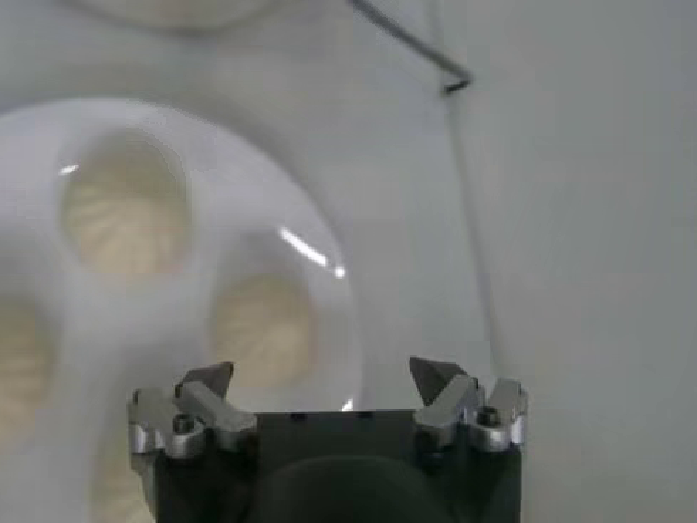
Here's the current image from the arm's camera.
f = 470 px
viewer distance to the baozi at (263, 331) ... 0.353 meters
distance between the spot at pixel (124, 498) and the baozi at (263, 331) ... 0.143 meters
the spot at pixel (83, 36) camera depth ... 0.332 meters
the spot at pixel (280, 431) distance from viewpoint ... 0.154 meters
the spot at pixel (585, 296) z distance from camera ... 0.417 meters
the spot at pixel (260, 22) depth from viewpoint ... 0.445 meters
